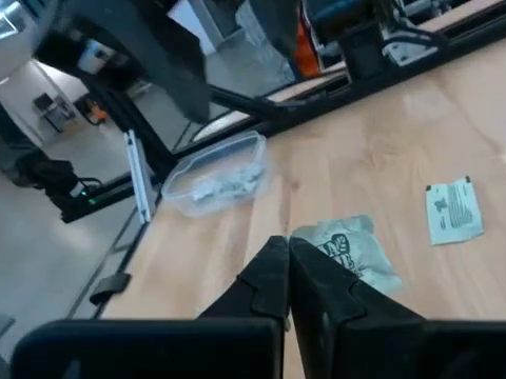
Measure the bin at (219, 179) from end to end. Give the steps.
Real span ≈ 13.7 cm
Opposite edges: (165, 197), (266, 157)
Span in the image = √((266 − 165)² + (197 − 157)²) = 109 px
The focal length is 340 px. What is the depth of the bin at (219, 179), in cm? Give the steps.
Depth = focal length × real span / span in the image = 340 × 13.7 / 109 = 42.7 cm
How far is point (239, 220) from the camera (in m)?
0.39
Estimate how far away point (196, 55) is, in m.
0.18
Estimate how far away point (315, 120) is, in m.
0.49
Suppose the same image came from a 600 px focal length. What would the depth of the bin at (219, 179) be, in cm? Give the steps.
Depth = focal length × real span / span in the image = 600 × 13.7 / 109 = 75.4 cm
